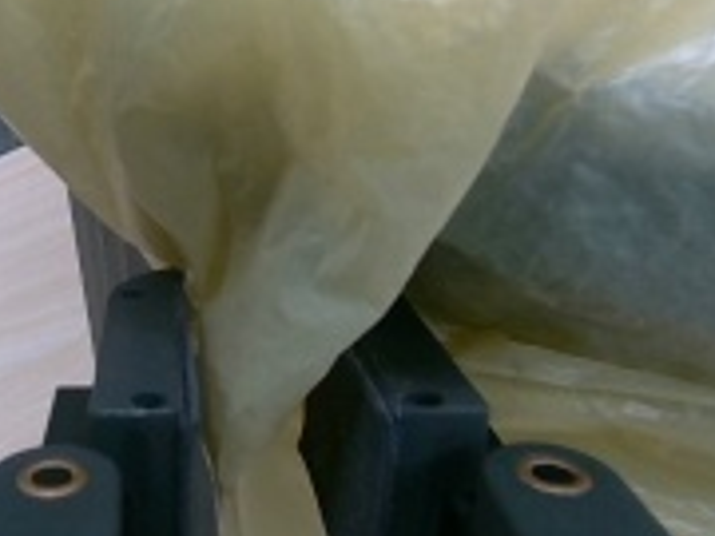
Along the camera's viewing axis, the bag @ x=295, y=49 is 0.083 m out.
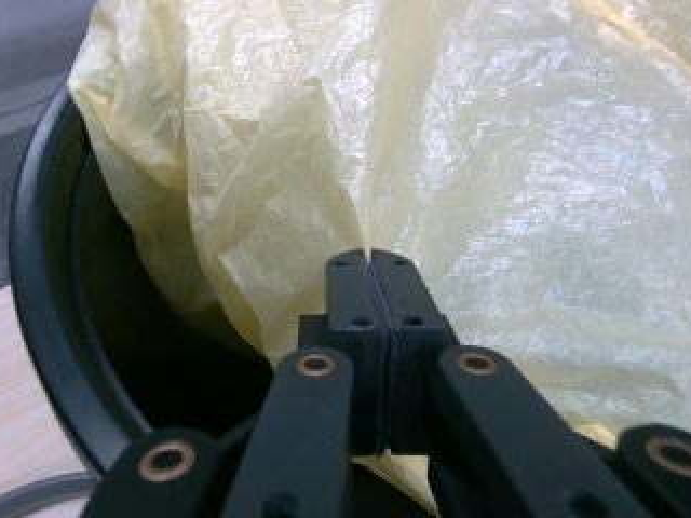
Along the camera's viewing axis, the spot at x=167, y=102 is 0.149 m out.
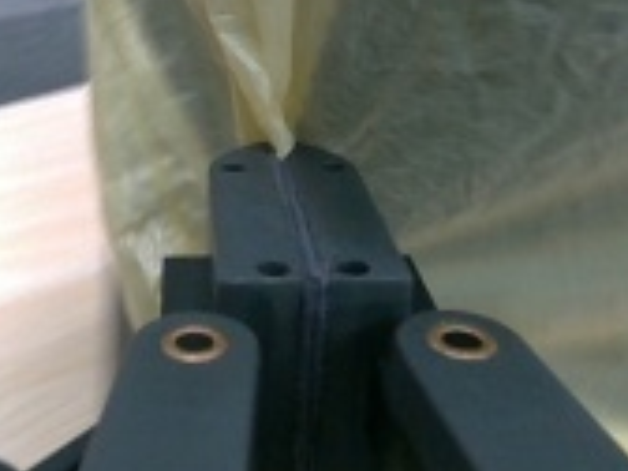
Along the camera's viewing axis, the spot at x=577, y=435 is 0.065 m out.
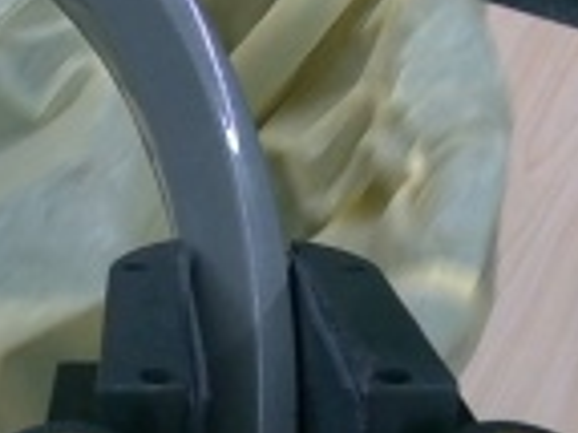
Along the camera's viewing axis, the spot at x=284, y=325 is 0.097 m out.
